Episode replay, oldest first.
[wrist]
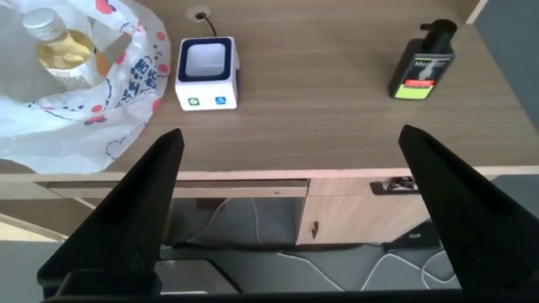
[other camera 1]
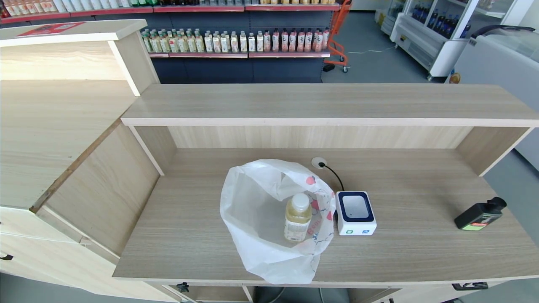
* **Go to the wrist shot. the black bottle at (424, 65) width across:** 68mm
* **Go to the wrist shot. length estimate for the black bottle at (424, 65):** 131mm
